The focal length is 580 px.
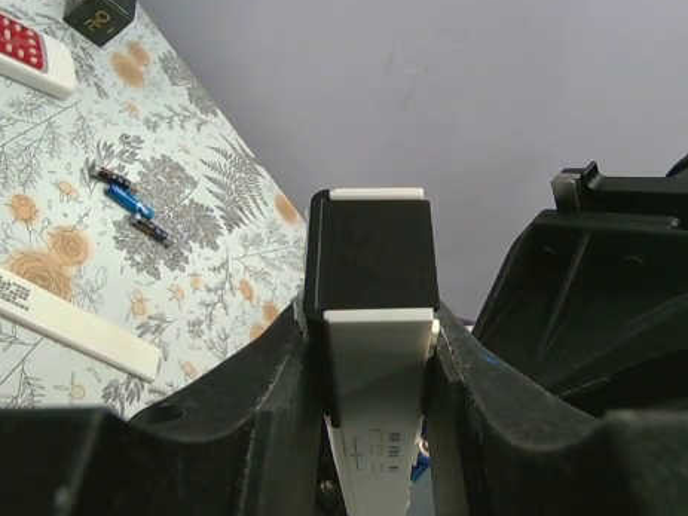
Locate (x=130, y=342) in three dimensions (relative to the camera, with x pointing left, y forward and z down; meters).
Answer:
(0.152, 0.428, 0.060)

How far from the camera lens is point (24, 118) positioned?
17.60 inches

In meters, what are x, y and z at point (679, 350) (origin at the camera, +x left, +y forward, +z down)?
(-0.095, 0.159, 0.026)

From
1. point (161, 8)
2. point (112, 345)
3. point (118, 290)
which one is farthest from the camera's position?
point (161, 8)

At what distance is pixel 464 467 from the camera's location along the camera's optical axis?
74 millimetres

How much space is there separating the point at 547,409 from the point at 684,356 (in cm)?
11.7

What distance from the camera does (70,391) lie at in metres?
0.375

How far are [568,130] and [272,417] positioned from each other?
0.705m

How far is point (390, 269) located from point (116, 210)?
429 millimetres

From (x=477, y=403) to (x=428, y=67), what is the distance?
2.187 ft

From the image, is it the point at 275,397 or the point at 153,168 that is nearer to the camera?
the point at 275,397

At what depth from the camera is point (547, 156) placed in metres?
0.717

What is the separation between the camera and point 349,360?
0.108 m

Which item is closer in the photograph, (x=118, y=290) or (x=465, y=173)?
(x=118, y=290)

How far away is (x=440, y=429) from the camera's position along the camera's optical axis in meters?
0.099

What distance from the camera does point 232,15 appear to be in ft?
2.295

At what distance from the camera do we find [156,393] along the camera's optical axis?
16.96 inches

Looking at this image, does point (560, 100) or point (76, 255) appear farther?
point (560, 100)

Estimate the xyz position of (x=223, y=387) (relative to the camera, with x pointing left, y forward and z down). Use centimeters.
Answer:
(1.7, 8.7, 1.9)

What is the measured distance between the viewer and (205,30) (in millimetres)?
712

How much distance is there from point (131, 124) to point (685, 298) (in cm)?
51.3

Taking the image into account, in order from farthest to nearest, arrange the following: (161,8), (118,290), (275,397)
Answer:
1. (161,8)
2. (118,290)
3. (275,397)

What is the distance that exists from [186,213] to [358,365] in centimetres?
47.6
